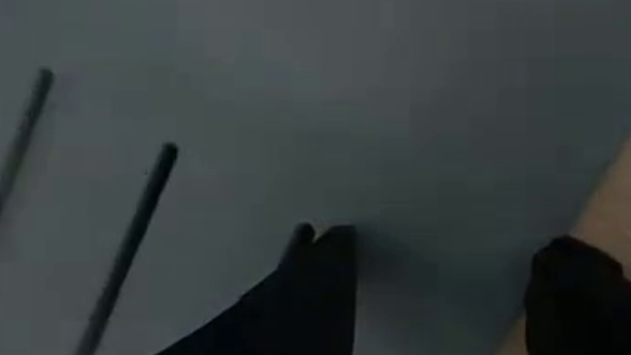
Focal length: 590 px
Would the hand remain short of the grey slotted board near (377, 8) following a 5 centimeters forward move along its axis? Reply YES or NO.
NO.

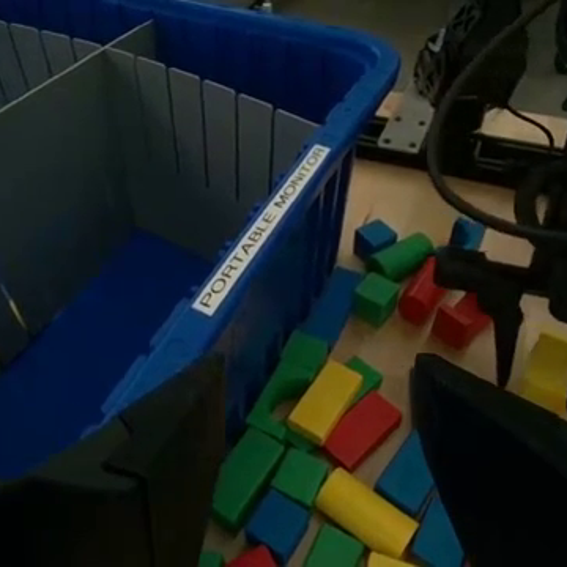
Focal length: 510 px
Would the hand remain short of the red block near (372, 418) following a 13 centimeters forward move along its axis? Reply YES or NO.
YES.

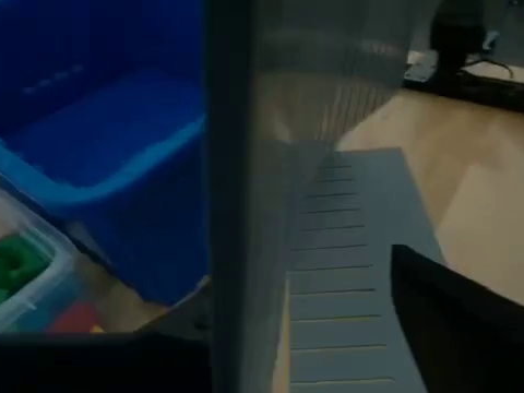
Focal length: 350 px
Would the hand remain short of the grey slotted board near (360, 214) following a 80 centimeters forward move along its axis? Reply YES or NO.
NO.

